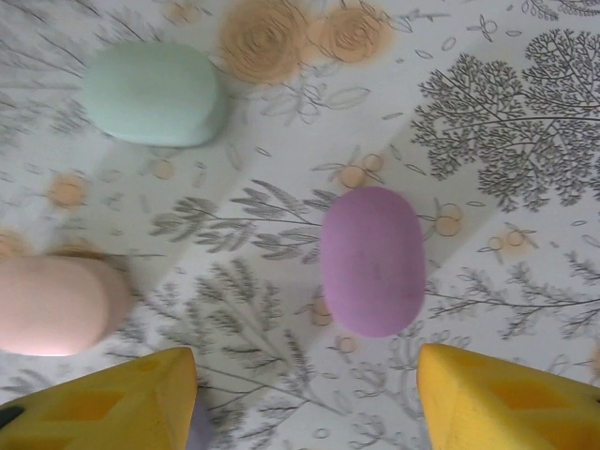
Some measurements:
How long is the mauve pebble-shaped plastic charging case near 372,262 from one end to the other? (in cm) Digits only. 5.8
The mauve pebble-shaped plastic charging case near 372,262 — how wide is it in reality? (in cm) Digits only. 4.1
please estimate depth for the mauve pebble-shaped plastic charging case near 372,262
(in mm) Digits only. 140
